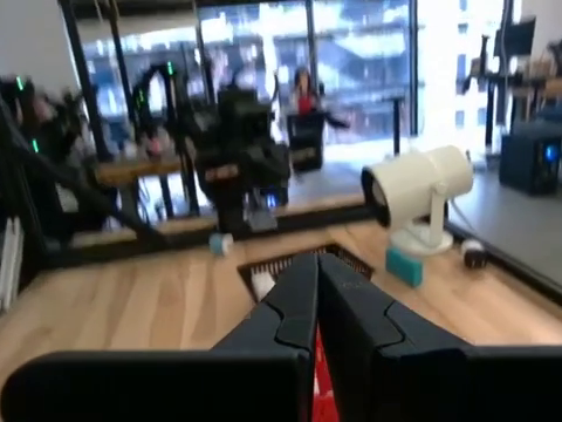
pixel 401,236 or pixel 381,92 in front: pixel 401,236
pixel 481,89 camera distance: 12 ft
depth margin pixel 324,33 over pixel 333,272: 13 ft
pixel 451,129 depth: 14 ft
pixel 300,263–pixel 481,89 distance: 14 ft
